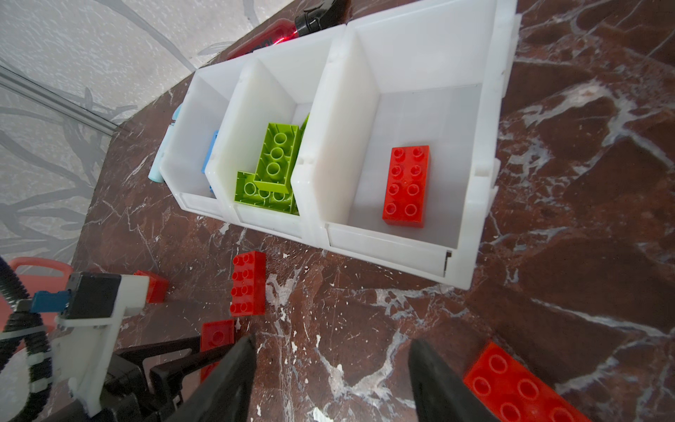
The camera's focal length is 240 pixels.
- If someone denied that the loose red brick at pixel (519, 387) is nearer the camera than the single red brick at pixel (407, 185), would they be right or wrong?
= wrong
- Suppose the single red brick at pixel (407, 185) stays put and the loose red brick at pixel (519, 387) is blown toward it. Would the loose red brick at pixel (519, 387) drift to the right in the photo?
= no
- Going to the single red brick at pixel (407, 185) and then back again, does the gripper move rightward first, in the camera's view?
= yes
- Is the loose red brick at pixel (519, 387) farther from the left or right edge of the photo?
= left
